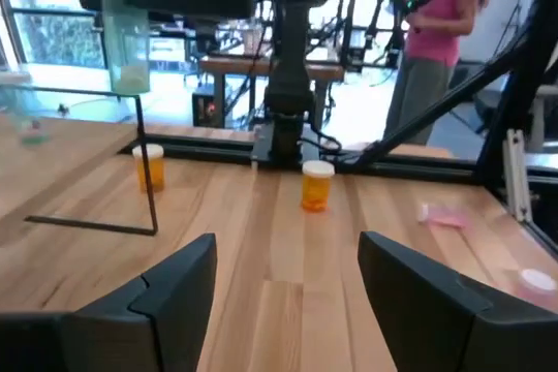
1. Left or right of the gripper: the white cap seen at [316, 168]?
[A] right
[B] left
[A]
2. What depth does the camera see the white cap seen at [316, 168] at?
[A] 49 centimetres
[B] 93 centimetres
[A]
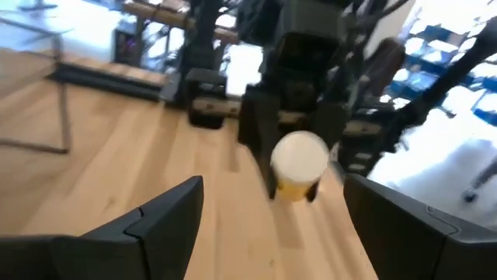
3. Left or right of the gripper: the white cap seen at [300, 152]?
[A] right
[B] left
[A]
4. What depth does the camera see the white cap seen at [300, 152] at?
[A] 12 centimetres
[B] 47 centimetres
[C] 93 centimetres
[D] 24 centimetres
[A]
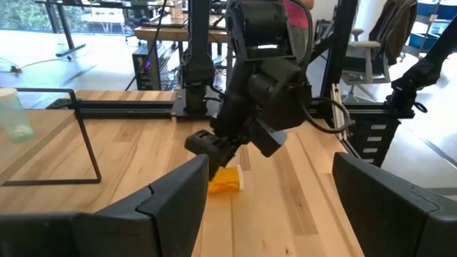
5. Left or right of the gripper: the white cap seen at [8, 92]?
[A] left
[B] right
[A]
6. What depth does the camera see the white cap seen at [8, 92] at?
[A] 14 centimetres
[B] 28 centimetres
[B]
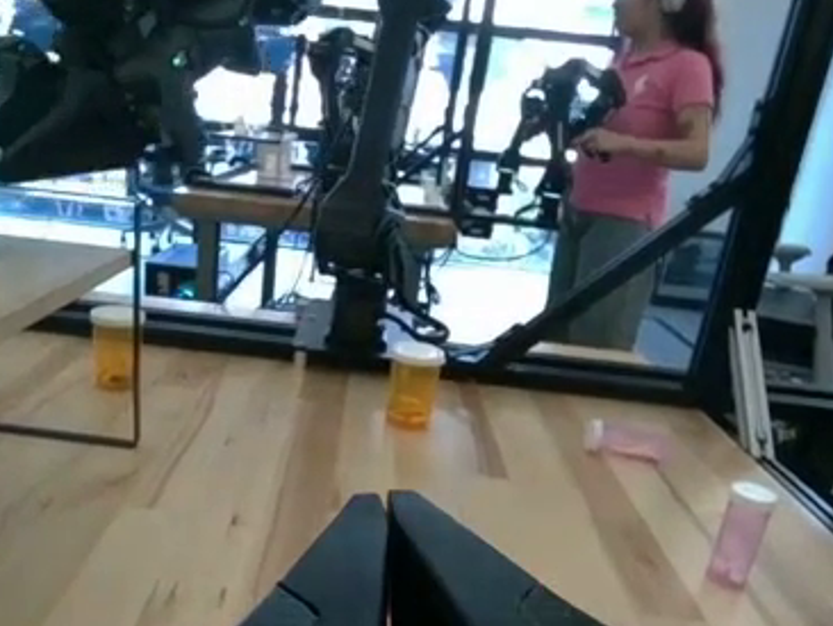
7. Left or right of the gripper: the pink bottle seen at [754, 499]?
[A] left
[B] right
[B]
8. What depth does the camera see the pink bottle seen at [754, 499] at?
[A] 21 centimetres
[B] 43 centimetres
[B]
